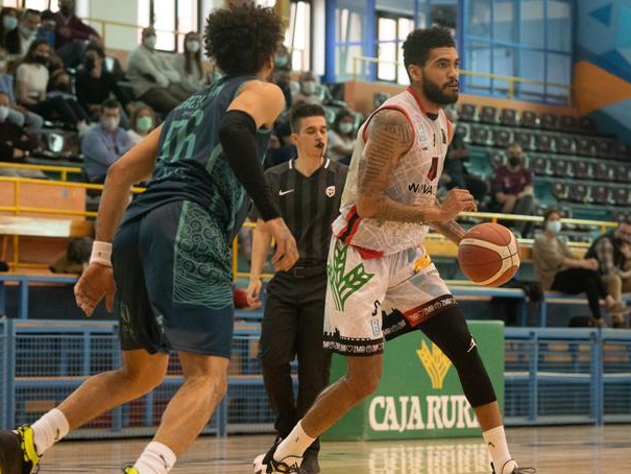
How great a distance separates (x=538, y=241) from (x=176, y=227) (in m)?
12.8

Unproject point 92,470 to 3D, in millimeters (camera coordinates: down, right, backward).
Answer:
(1411, -1350, -8570)

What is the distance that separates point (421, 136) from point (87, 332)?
5776 mm

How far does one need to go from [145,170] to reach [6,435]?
3.64 feet

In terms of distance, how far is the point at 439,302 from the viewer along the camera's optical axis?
632cm

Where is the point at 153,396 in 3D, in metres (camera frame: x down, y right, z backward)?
(1.34, -1.36, -11.89)

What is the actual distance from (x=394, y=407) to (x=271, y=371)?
417 cm

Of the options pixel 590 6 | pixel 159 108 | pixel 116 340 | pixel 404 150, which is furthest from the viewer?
pixel 590 6

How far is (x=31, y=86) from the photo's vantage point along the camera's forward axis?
18662 millimetres

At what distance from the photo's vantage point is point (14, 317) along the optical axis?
41.7ft

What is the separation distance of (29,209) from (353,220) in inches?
331

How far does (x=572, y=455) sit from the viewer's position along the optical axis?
10.1 m

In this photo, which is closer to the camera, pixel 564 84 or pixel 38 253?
pixel 38 253

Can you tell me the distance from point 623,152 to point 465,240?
25719mm

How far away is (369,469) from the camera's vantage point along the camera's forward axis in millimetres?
8708

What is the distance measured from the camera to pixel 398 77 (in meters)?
32.2

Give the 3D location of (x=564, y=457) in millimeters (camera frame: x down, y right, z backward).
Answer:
(1559, 1761, -9893)

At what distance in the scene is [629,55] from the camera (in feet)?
106

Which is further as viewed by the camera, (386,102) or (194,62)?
(194,62)

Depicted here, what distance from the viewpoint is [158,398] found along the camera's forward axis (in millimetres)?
11915

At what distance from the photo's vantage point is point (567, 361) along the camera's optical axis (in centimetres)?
1463

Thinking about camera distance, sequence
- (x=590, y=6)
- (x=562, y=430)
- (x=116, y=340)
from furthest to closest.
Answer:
(x=590, y=6), (x=562, y=430), (x=116, y=340)
